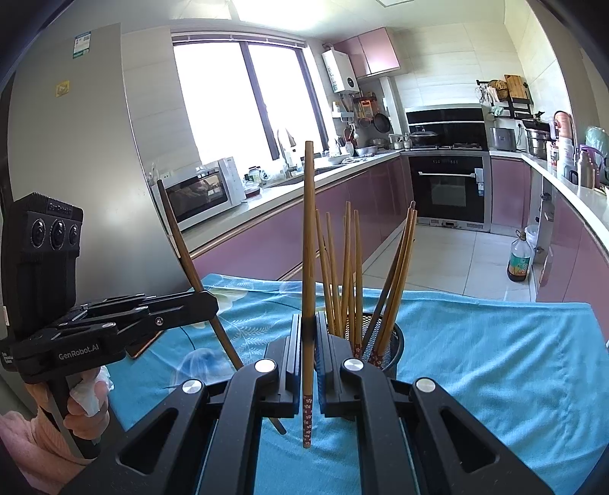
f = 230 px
Is the spot at (271, 115) at less than 100 inches from the camera?
[A] Yes
[B] No
A
Is the spot at (193, 220) at less than 20 inches from the camera?
[A] Yes
[B] No
B
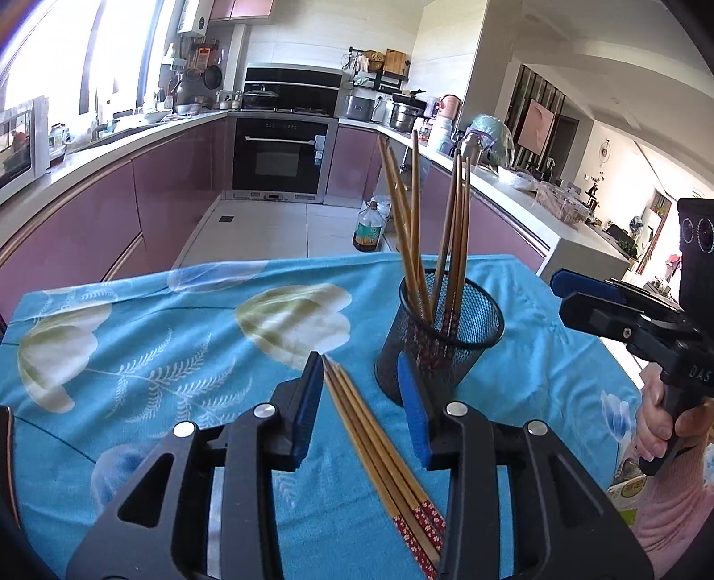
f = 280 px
Is the oven at (279, 156) at less than 100 inches from the camera?
[A] Yes
[B] No
A
Is the oil bottle at (368, 228) at less than 100 inches from the camera?
[A] No
[B] Yes
B
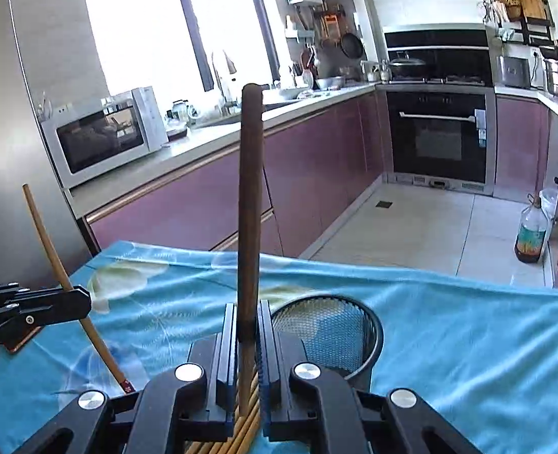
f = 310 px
Is the spot at (122, 109) at less than 50 inches from the camera?
[A] No
[B] Yes
B
Is the spot at (448, 36) at less than 200 inches from the camera?
[A] Yes
[B] No
A
